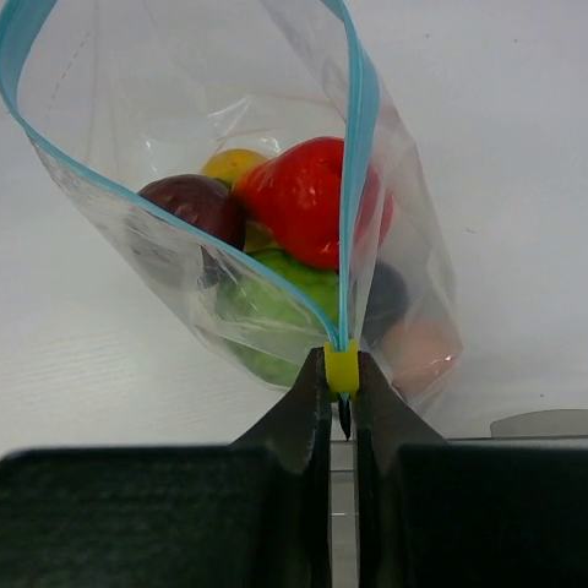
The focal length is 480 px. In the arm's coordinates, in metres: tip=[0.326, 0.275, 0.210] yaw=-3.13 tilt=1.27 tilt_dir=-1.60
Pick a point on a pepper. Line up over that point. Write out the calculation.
Pepper: pixel (288, 192)
Where the gripper would land: (312, 436)
Gap right in the picture ≈ -0.021 m
Gap up in the picture ≈ 0.092 m
Picture right, in the arm's axes = (cos(yaw), sin(yaw)) = (cos(-3.13), sin(-3.13)) = (-1.000, -0.012)
Picture up, in the arm's axes = (-sin(yaw), cos(yaw)) = (0.012, -1.000)
Move = gap right × picture right + gap up × picture up = -0.021 × (-1.000, -0.012) + 0.092 × (0.012, -1.000) = (0.022, -0.092) m
New position = tip + move = (0.326, 0.275) + (0.022, -0.092) = (0.348, 0.183) m
Distance to move = √(0.022² + (-0.092)²) = 0.095 m
Lined up already (within 0.02 m)? 0.095 ≥ 0.02, so no
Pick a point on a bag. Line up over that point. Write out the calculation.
Bag: pixel (234, 101)
Where the gripper would land: (312, 436)
Gap right in the picture ≈ -0.077 m
Gap up in the picture ≈ 0.288 m
Picture right, in the arm's axes = (cos(yaw), sin(yaw)) = (cos(-3.13), sin(-3.13)) = (-1.000, -0.012)
Picture up, in the arm's axes = (-sin(yaw), cos(yaw)) = (0.012, -1.000)
Move = gap right × picture right + gap up × picture up = -0.077 × (-1.000, -0.012) + 0.288 × (0.012, -1.000) = (0.080, -0.287) m
New position = tip + move = (0.326, 0.275) + (0.080, -0.287) = (0.406, -0.012) m
Distance to move = √(0.080² + (-0.287)²) = 0.298 m
Lined up already (within 0.02 m)? 0.298 ≥ 0.02, so no
